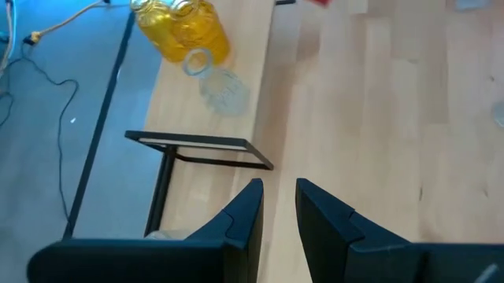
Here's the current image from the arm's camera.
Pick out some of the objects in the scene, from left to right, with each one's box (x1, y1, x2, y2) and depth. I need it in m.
yellow cable: [31, 0, 103, 43]; 2.325 m
yellow liquid jar: [131, 0, 230, 64]; 0.370 m
wooden shelf: [144, 0, 275, 143]; 0.421 m
clear glass: [183, 48, 249, 116]; 0.335 m

